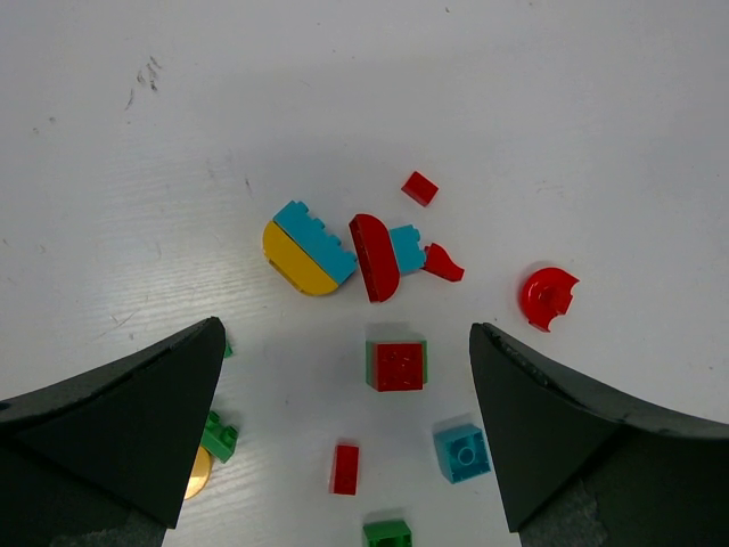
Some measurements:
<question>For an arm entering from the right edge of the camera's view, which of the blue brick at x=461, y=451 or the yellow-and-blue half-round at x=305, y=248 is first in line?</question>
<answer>the blue brick</answer>
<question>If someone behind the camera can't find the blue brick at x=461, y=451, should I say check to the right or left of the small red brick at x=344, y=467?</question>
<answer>right</answer>
